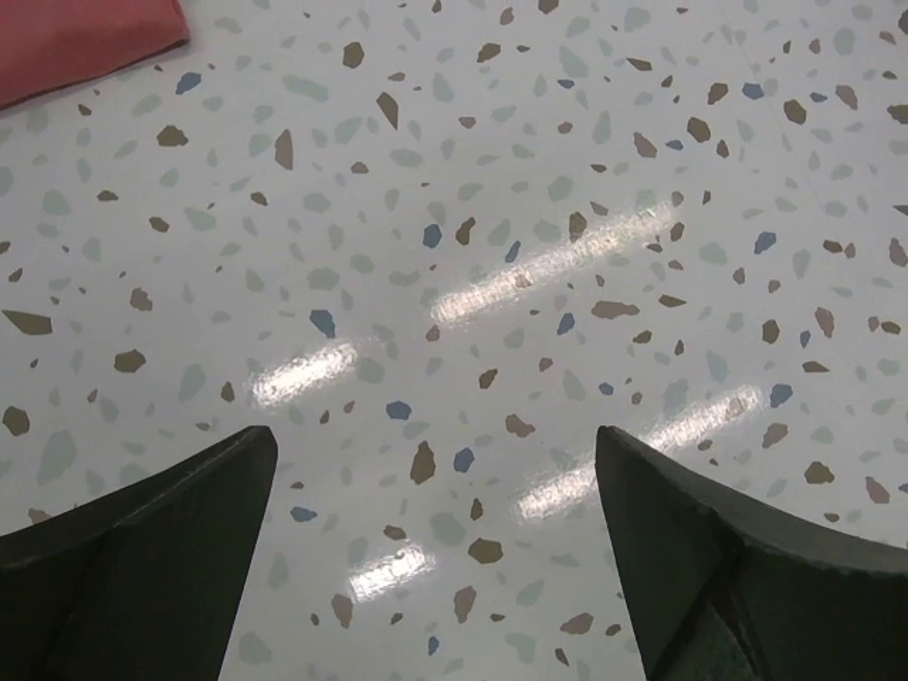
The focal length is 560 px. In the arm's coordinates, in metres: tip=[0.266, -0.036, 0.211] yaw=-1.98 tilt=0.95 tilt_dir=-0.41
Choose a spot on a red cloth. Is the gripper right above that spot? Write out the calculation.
Red cloth: at (58, 43)
Where the gripper would land: (440, 418)
Offset right in the picture ~ -0.233 m
Offset up in the picture ~ 0.223 m
Picture right, in the arm's axes = (cos(yaw), sin(yaw)) = (cos(-1.98), sin(-1.98)) = (-0.398, -0.917)
Picture up, in the arm's axes = (-sin(yaw), cos(yaw)) = (0.917, -0.398)
Move = offset right * picture right + offset up * picture up = -0.233 * (-0.398, -0.917) + 0.223 * (0.917, -0.398) = (0.297, 0.125) m
Target = tip + move = (0.266, -0.036) + (0.297, 0.125) = (0.563, 0.089) m
Distance to move = sqrt(0.297**2 + 0.125**2) = 0.322 m
Lined up (within 0.02 m)? 0.322 >= 0.02, so no
